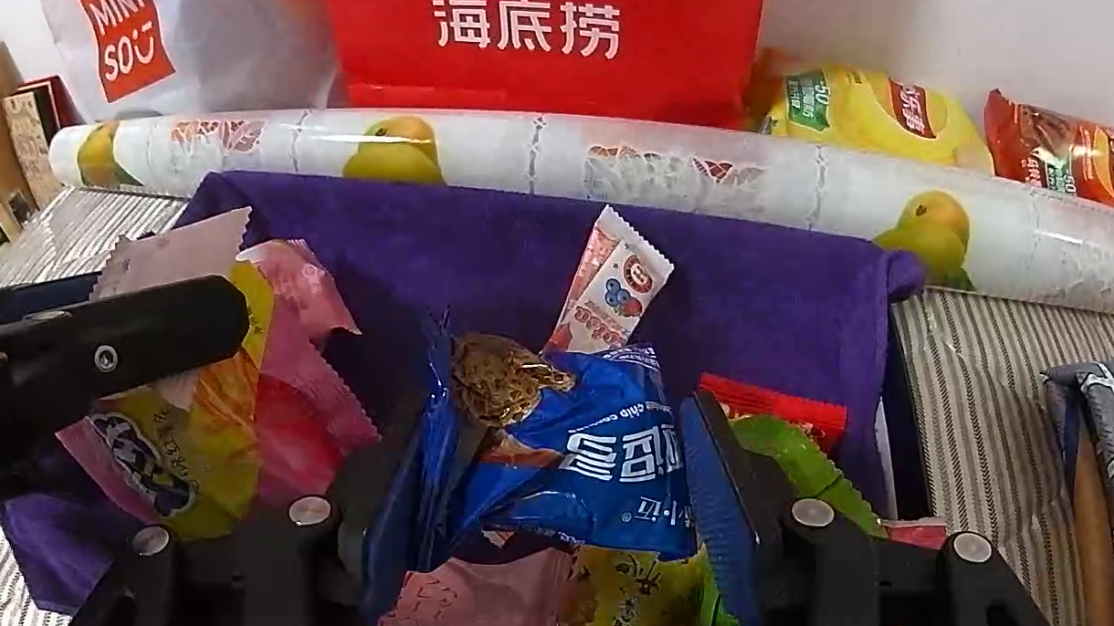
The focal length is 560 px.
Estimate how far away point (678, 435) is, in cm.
11.1
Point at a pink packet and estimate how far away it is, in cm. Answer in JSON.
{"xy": [622, 270], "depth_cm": 20.7}
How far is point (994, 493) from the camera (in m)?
0.168
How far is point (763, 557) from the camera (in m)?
0.068
